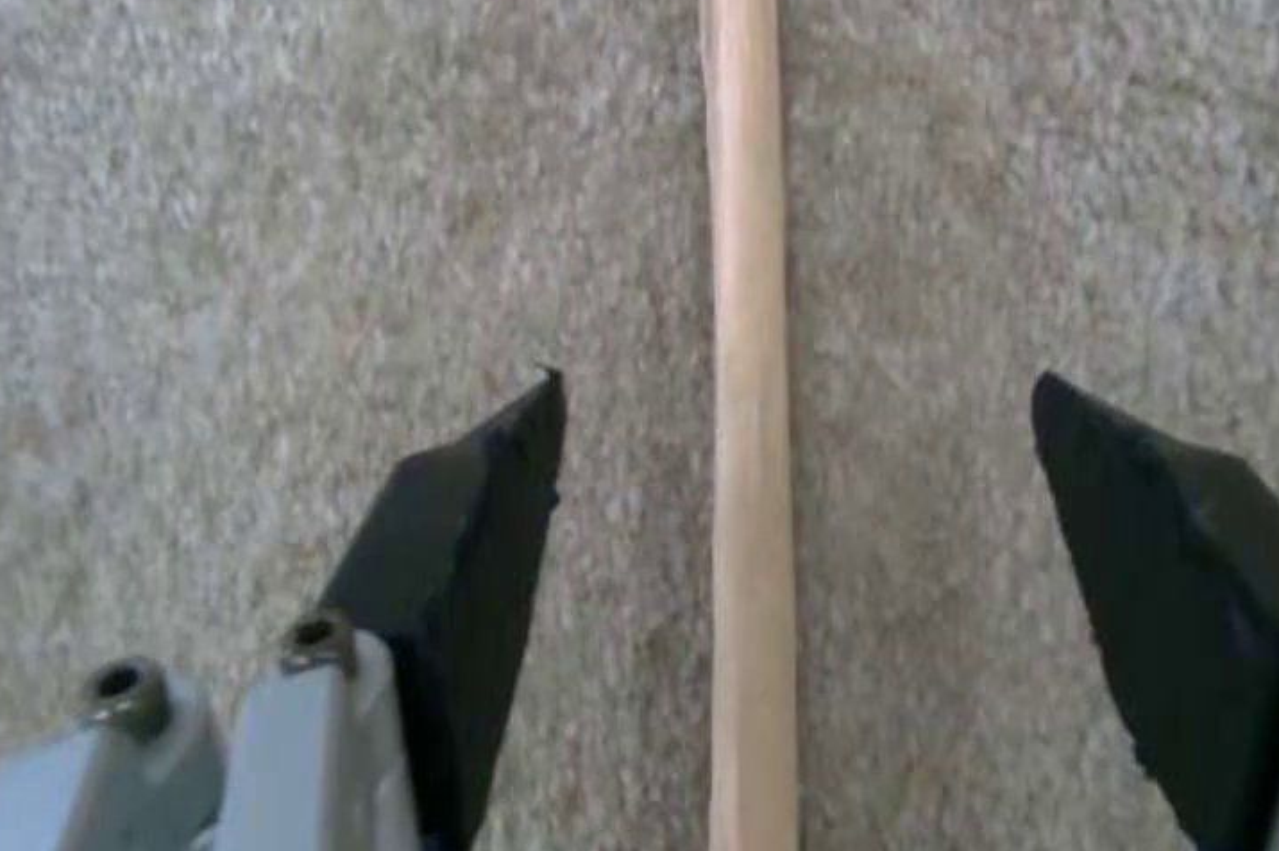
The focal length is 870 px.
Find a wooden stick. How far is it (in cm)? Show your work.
Position in the image: (755, 753)
Endpoints: (715, 403), (787, 402)
Apparent size = √((787 - 715)² + (403 - 402)²) = 72 px
Physical size ≈ 1.2 cm
Distance = focal length · physical size / apparent size = 870 · 1.2 / 72 = 14.5 cm
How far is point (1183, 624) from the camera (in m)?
0.09
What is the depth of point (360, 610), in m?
0.08
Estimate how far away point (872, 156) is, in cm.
15.6
